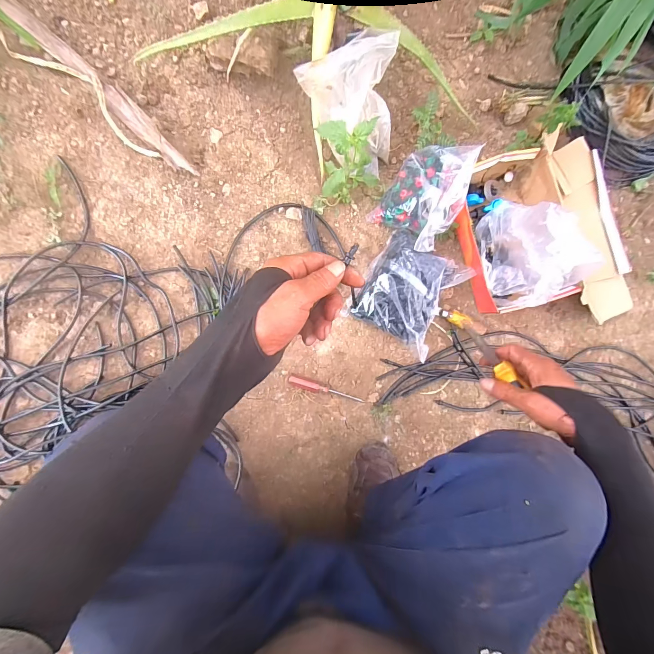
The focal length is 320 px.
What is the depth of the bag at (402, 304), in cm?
64.4
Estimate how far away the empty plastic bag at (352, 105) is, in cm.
60.2
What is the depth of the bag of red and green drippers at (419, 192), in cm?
62.6
